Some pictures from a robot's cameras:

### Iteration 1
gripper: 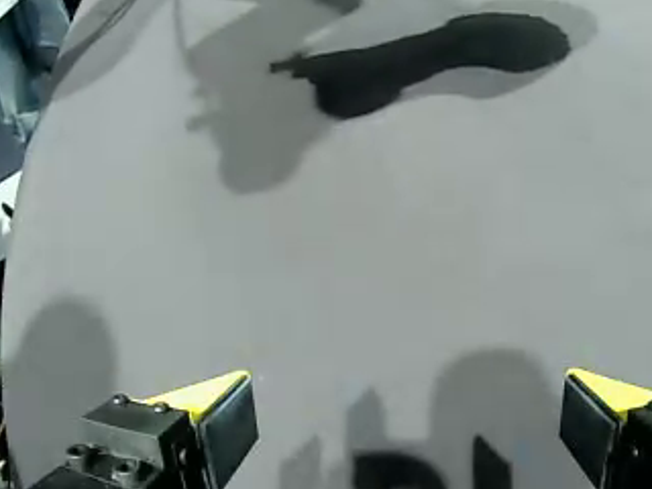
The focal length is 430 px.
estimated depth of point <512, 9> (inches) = 14.4

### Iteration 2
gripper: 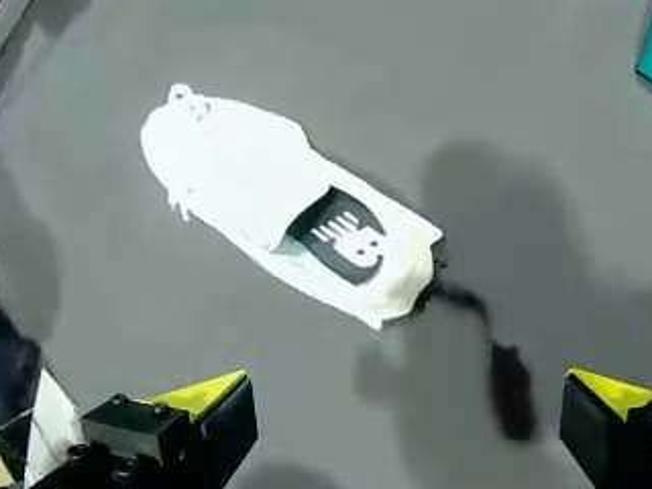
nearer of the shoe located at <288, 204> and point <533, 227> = shoe located at <288, 204>
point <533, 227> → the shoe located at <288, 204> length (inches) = 7.6
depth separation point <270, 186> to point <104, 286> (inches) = 6.4
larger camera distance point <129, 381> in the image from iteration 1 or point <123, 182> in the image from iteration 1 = point <123, 182> in the image from iteration 1
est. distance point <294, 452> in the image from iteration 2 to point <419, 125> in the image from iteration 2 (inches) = 12.2
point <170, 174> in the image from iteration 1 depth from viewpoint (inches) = 13.6
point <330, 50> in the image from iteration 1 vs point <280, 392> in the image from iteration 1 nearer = point <280, 392> in the image from iteration 1
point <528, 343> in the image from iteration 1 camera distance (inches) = 8.9
